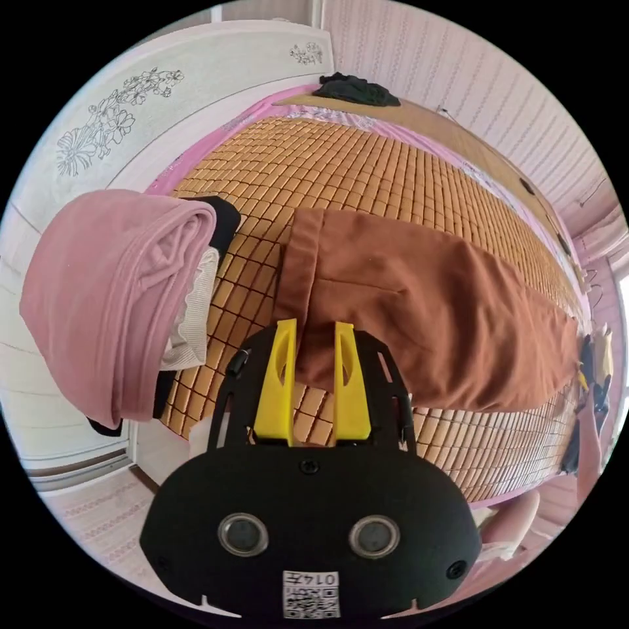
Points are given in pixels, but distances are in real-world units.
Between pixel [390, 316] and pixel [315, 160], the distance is 35.3cm.
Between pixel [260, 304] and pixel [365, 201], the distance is 23.5cm.
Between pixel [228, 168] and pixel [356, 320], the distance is 40.6cm.
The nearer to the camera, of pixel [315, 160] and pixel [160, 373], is pixel [160, 373].
